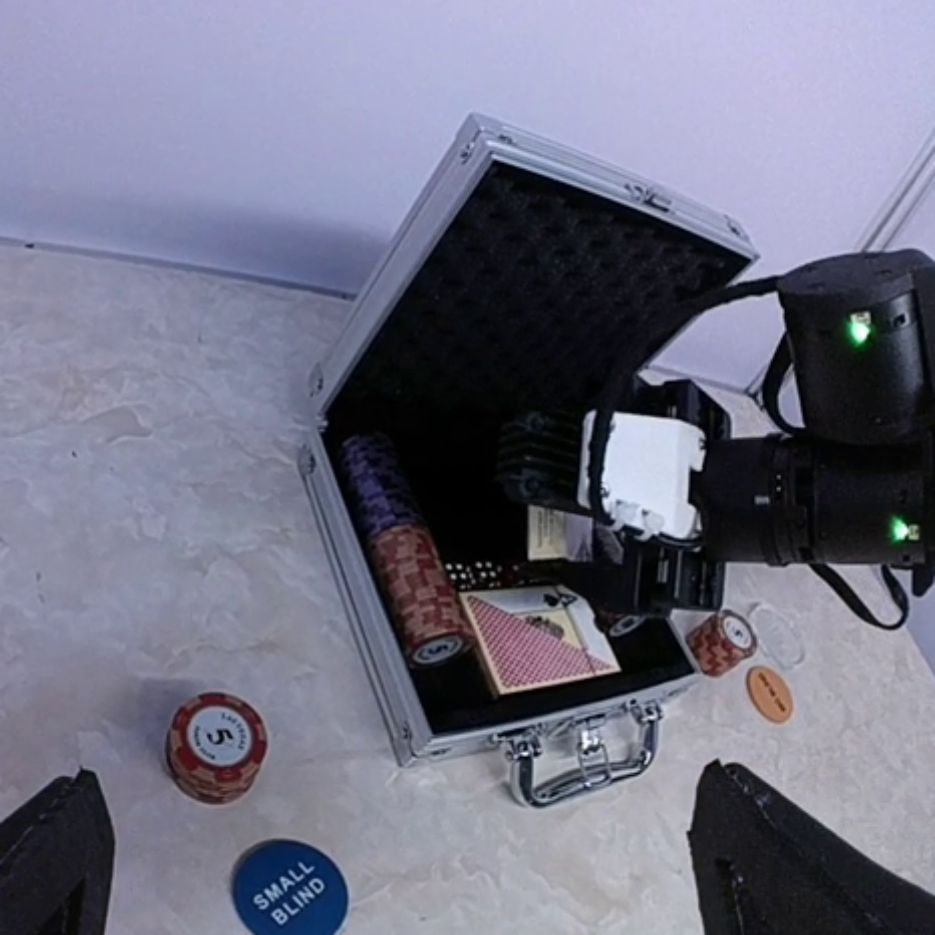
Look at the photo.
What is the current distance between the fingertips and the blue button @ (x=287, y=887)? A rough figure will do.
21 cm.

